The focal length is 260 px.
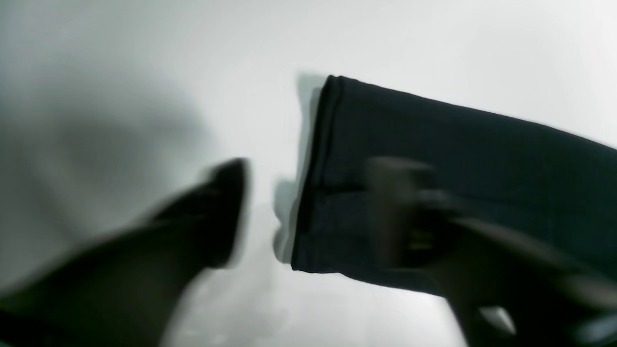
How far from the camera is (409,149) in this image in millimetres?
196

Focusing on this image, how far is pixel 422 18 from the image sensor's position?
247mm

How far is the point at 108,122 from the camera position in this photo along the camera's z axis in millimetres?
201

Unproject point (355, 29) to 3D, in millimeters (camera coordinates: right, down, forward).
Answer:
(38, -134, 238)

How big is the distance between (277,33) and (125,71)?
12.7cm

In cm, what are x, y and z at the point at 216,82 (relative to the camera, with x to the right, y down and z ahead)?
(-8.0, -7.7, 21.5)

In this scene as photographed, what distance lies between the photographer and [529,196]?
206 millimetres

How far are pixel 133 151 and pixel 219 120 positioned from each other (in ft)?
0.225

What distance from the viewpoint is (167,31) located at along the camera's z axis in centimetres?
21.3

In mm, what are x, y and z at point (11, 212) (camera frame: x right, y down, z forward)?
(-216, 26, 182)

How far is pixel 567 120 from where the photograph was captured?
10.13 inches

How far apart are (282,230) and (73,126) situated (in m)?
0.180

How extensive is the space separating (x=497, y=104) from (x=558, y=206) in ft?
0.340

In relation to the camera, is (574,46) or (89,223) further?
(574,46)

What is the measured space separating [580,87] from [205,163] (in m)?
0.374

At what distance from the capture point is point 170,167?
0.204m

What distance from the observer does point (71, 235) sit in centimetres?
19.0

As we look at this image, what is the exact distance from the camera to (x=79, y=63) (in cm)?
20.2

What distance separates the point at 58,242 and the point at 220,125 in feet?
0.475
